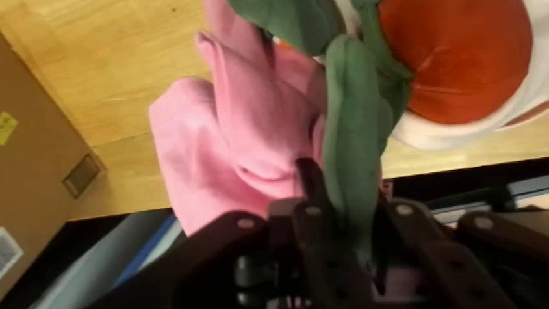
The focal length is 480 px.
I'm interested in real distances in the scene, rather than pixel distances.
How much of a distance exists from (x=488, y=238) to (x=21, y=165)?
27.46 inches

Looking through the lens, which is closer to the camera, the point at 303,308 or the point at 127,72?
the point at 303,308

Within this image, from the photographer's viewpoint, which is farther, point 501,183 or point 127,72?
point 501,183

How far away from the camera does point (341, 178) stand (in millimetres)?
141

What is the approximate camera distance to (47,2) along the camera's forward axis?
638 millimetres

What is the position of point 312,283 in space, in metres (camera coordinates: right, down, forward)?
(0.007, 0.025, 0.094)

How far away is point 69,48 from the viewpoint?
2.225 feet

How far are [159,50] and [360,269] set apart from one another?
1.952ft

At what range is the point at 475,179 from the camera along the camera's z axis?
1090mm

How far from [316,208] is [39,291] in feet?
4.003

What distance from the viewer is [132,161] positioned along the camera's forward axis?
79.1 cm

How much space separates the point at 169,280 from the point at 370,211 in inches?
2.52

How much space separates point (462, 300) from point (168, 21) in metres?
0.586

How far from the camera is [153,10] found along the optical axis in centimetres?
60.7

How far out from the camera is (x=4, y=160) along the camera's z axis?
652mm

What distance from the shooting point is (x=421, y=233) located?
12.0 centimetres

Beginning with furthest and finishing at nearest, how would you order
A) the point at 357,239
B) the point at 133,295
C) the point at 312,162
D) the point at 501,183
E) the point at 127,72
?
the point at 501,183 > the point at 127,72 > the point at 312,162 > the point at 357,239 > the point at 133,295

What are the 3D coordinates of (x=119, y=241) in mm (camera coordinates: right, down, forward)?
(-493, 275, 1508)

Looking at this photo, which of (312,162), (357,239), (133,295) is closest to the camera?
(133,295)

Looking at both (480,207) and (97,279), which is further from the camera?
(97,279)

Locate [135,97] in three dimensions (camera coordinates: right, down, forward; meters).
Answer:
(-0.210, -0.085, 0.704)

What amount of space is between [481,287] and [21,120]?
2.393 ft

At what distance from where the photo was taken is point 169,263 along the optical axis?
10.4 cm
